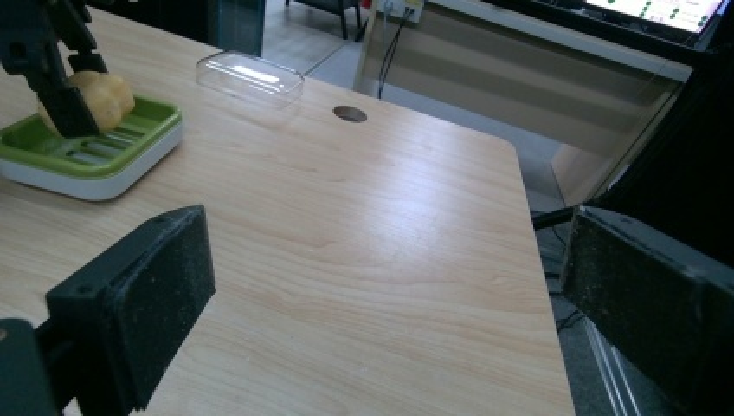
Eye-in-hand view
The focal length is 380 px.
The surface at [693, 165] is more remote from the camera than the soap at [96, 94] by 78.8cm.
From the camera's viewpoint, the farther of the surface at [44, 221] and the surface at [397, 396] is the surface at [44, 221].
Seen from the camera, the surface at [554, 174] lies at a depth of 195.3cm.
In terms of distance to the camera, between the surface at [210, 212] and the surface at [303, 167] the larger belongs to the surface at [303, 167].
Relative to the camera, the surface at [149, 118] sits at a depth of 36.6cm.
